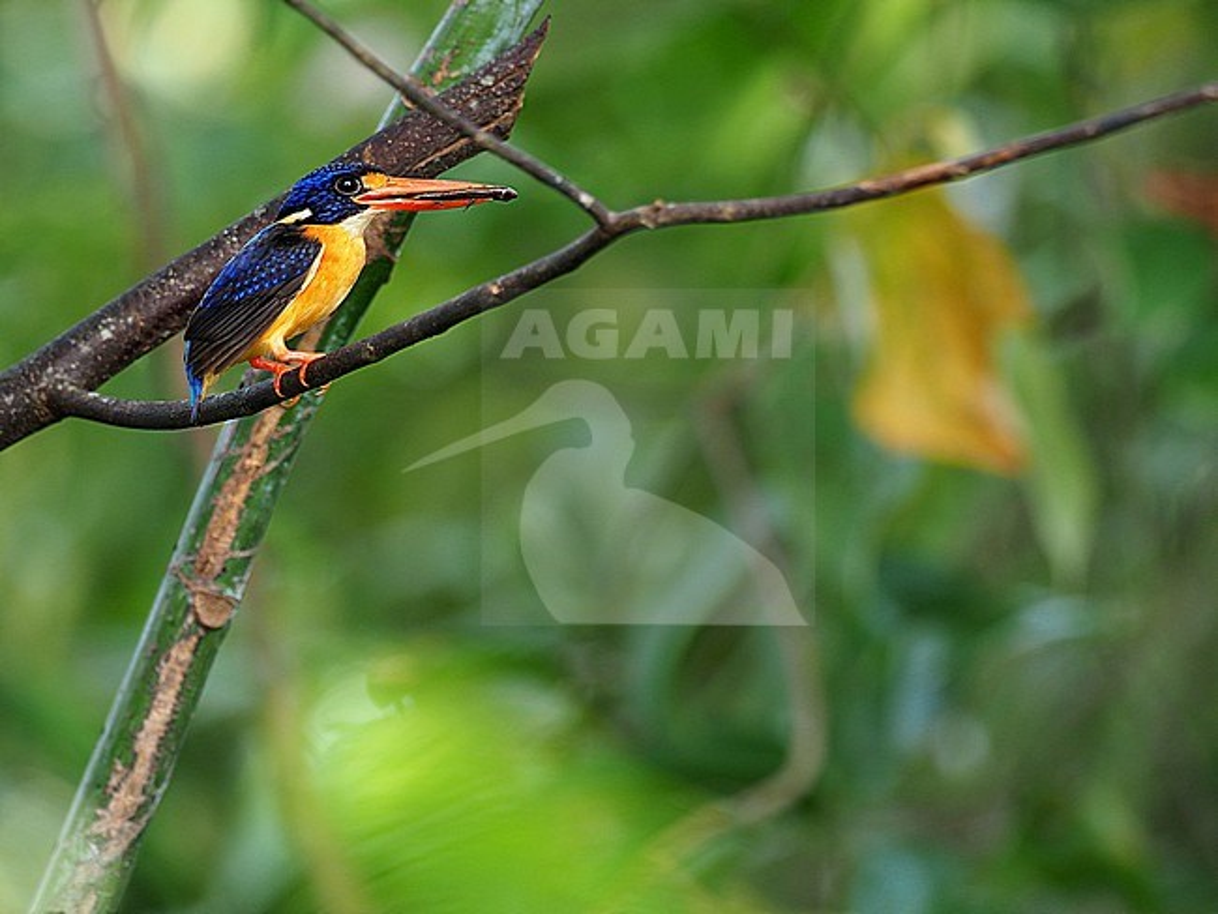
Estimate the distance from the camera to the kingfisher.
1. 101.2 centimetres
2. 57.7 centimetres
2
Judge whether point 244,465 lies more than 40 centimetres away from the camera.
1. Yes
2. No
1
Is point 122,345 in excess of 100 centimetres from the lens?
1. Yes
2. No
2
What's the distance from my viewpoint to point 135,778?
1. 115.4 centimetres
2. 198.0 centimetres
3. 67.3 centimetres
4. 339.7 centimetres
3
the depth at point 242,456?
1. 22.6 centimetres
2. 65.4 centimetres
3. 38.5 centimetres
2
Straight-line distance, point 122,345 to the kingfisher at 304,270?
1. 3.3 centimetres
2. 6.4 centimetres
2
